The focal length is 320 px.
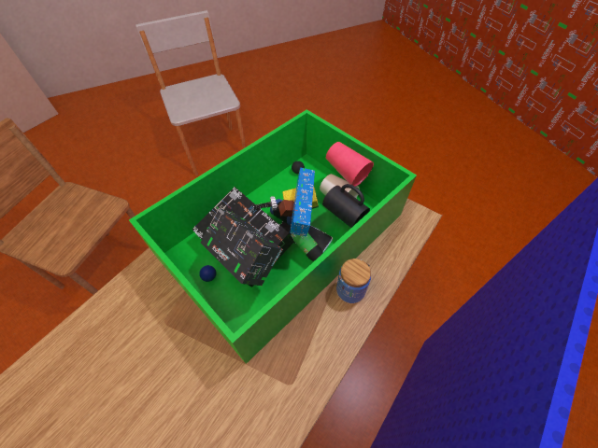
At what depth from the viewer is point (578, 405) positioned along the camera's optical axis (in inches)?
57.46

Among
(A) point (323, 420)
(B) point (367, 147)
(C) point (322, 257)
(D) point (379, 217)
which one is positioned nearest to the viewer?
(C) point (322, 257)

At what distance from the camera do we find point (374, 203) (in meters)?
1.000

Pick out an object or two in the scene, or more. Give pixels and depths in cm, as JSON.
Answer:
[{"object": "jar", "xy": [353, 280], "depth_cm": 73.9}, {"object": "cup", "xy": [348, 163], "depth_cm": 87.7}, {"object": "box", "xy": [303, 203], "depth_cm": 78.9}]

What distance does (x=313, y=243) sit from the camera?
2.755ft

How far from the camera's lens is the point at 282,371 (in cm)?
73.0

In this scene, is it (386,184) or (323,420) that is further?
(323,420)

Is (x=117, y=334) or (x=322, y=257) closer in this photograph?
(x=322, y=257)

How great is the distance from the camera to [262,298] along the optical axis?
828mm

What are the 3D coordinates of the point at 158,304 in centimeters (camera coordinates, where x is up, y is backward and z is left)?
(-20.5, -82.5, 35.7)

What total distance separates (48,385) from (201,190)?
1.822 ft

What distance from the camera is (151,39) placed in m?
1.917

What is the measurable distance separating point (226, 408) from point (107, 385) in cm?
27.3

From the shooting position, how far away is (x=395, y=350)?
160.8cm

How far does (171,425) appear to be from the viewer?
67.3 cm

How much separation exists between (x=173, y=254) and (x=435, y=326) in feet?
4.526

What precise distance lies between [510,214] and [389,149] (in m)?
0.917

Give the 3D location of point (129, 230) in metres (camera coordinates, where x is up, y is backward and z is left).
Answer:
(-0.038, -2.056, 1.073)
